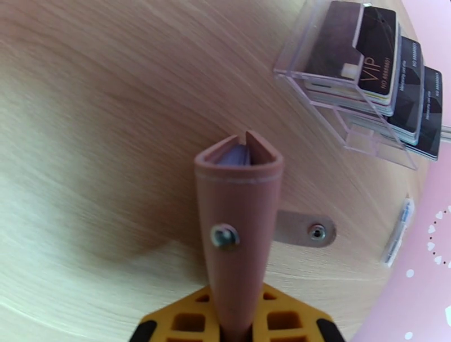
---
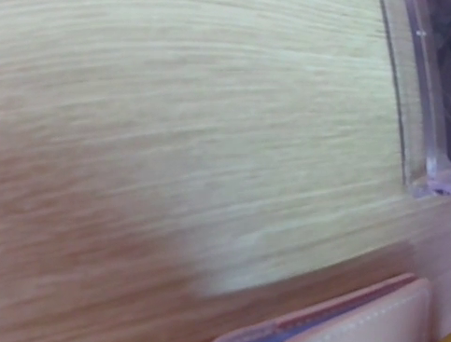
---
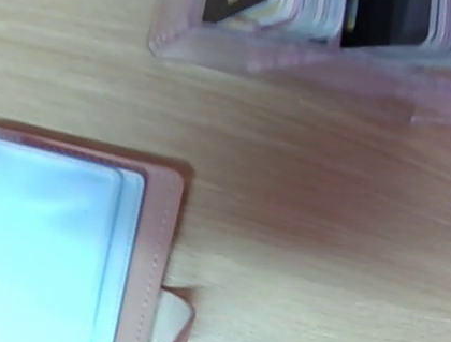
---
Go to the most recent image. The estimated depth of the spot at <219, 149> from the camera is 0.147 m.
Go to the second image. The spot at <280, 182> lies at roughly 0.093 m from the camera.
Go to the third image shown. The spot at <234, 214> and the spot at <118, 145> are 0.045 m apart.
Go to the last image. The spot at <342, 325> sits 0.152 m from the camera.
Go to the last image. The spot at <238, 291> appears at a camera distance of 0.151 m.
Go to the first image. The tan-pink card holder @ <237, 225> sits 0.050 m from the camera.
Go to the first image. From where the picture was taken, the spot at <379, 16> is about 0.106 m away.
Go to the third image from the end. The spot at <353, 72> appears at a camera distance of 0.110 m.
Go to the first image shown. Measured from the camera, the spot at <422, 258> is 0.420 m away.
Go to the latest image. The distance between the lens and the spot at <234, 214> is 0.149 m.
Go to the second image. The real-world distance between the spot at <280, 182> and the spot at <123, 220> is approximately 0.038 m.
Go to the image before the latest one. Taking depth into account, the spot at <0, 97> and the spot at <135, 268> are 0.044 m apart.
